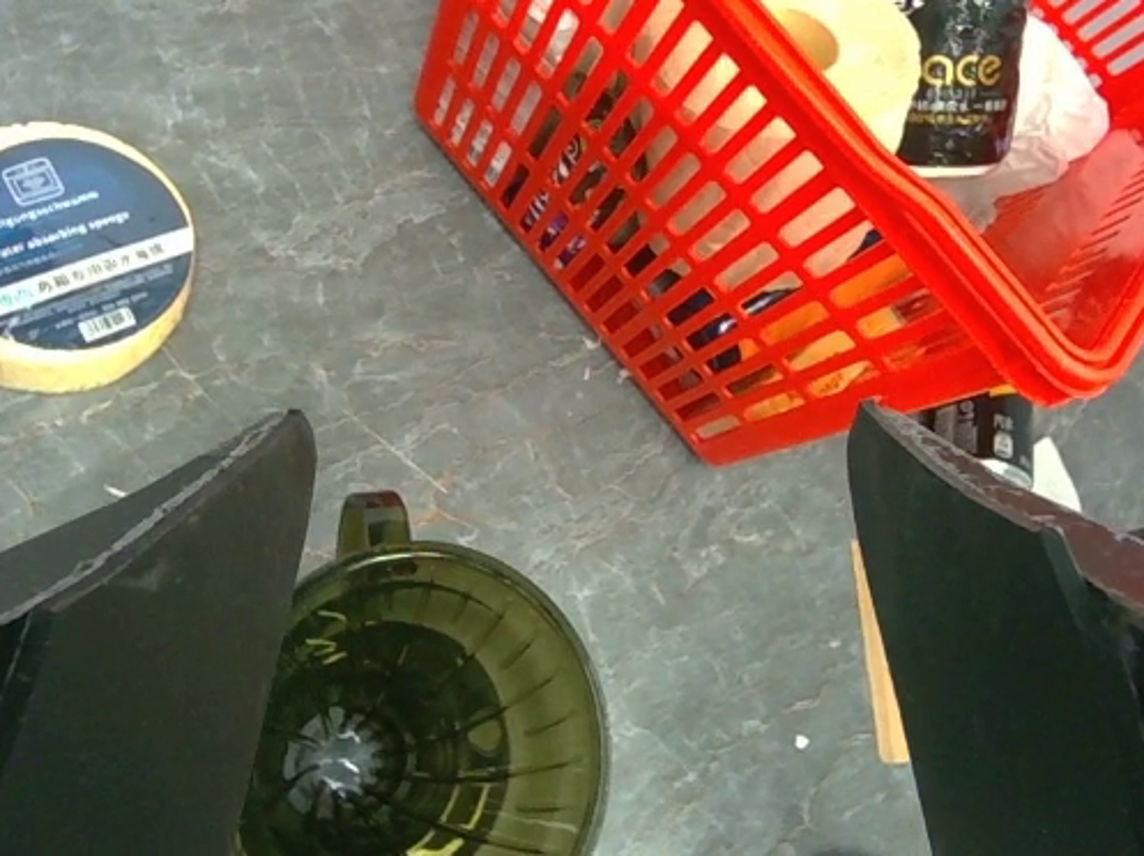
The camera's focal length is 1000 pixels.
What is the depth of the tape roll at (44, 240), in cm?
41.6
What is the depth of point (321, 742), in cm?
31.0
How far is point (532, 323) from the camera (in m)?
0.523
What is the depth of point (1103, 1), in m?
0.647
